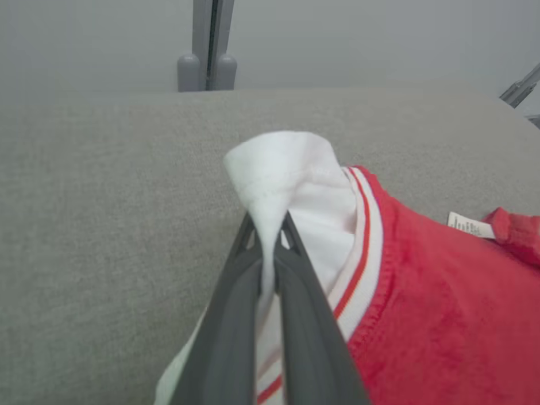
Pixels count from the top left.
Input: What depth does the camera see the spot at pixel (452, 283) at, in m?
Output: In this image, the depth of the spot at pixel (452, 283) is roughly 0.169m.
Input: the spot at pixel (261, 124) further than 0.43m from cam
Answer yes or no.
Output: no
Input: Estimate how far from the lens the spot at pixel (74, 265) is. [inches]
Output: From the lens, the spot at pixel (74, 265) is about 5.7in away.
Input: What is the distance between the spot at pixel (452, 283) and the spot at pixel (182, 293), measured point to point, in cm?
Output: Straight-line distance, the spot at pixel (452, 283) to the spot at pixel (182, 293): 15.9cm.
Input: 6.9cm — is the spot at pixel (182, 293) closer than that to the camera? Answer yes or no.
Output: no
